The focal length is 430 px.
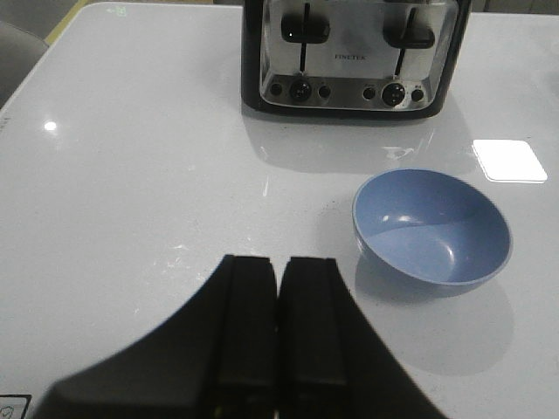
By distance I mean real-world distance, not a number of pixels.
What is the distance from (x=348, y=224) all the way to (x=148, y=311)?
210mm

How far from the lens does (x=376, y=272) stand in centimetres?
40.2

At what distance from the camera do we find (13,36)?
2.141 feet

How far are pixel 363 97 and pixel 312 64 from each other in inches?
3.06

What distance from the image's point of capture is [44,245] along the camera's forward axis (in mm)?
409

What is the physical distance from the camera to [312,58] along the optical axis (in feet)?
1.67

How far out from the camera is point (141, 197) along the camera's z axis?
0.46 metres

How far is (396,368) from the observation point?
2.92 inches

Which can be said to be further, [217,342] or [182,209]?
[182,209]

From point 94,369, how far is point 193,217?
0.38m

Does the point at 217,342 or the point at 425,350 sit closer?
the point at 217,342

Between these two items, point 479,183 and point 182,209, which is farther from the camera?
point 479,183

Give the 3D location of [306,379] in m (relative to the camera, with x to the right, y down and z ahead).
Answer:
(0.004, 0.031, 0.071)

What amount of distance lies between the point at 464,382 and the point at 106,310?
11.56 inches

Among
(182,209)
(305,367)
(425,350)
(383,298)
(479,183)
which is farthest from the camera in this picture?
(479,183)

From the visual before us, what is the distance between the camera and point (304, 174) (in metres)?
0.49

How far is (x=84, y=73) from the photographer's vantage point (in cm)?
63.2

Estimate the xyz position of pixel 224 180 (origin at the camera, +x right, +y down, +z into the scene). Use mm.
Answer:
(-62, -11, 481)

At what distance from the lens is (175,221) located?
436 millimetres

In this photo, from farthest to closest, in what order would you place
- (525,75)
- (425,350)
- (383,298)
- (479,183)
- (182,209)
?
(525,75)
(479,183)
(182,209)
(383,298)
(425,350)

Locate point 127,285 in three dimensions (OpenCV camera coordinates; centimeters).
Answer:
(-13.6, 8.4, 38.2)

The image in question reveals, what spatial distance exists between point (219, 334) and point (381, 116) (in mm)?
506

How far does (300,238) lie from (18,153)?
0.34 metres
